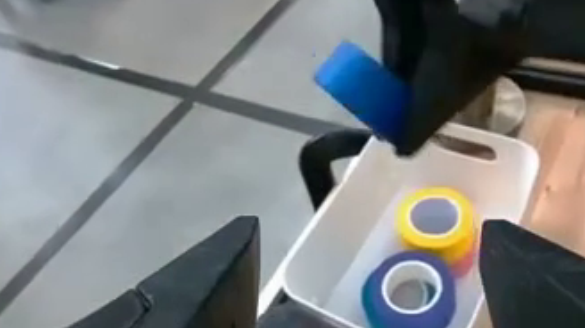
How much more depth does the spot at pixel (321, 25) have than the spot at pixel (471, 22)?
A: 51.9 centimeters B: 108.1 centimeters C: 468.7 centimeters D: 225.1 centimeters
D: 225.1 centimeters

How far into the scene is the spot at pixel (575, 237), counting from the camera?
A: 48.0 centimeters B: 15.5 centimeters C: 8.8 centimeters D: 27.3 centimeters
A: 48.0 centimeters

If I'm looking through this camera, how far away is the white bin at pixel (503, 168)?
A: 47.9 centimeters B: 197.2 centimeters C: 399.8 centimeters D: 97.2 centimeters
A: 47.9 centimeters

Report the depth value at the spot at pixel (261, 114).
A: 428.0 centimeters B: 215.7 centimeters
B: 215.7 centimeters

